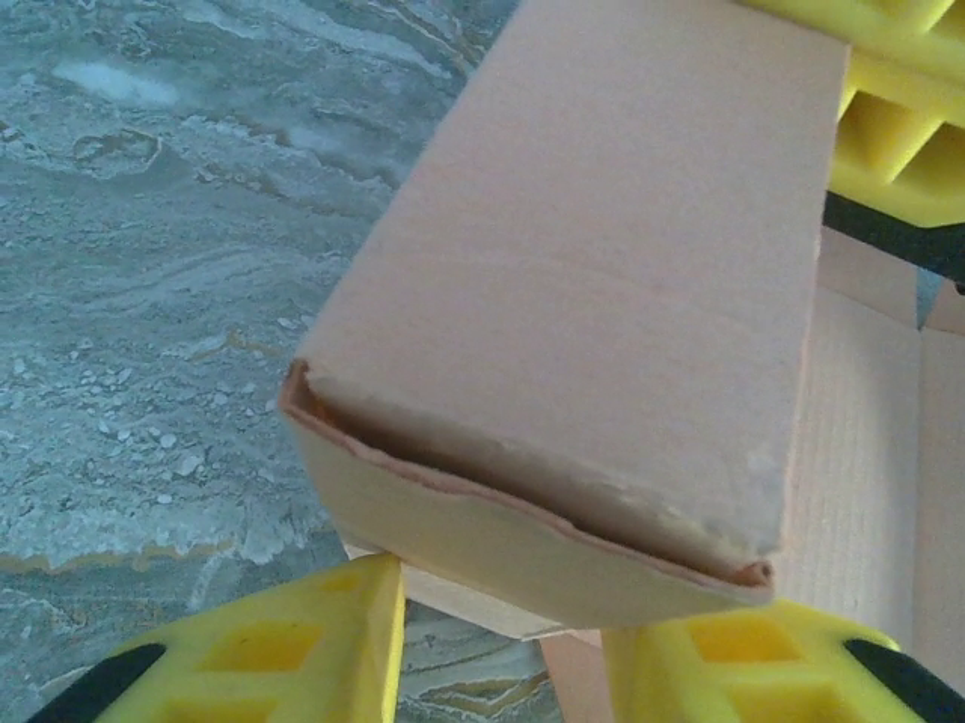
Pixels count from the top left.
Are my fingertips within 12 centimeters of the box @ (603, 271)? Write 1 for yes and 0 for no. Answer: 1
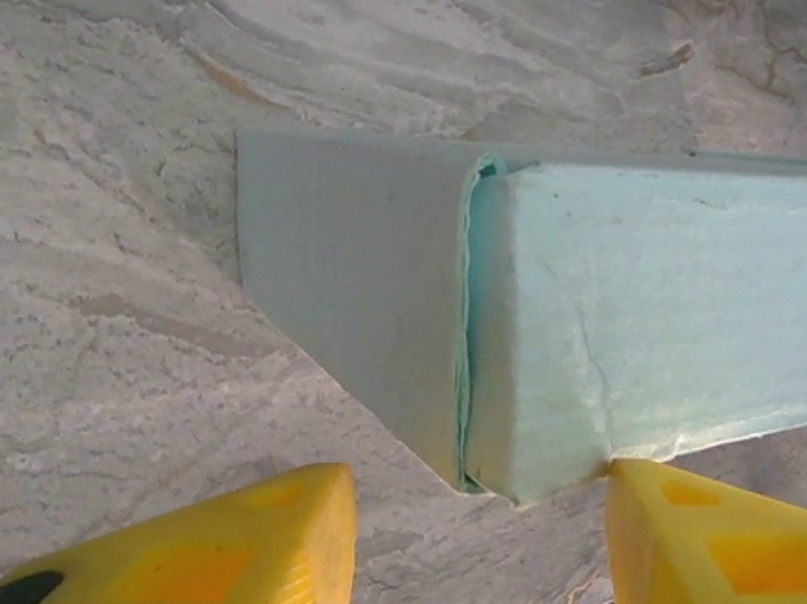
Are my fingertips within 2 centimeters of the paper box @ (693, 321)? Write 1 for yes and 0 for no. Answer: 0
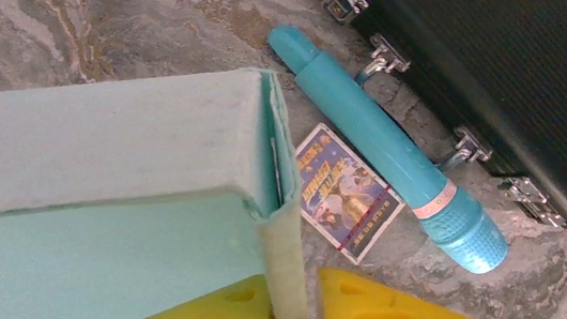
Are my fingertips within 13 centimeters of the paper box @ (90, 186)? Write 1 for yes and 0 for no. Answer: 1
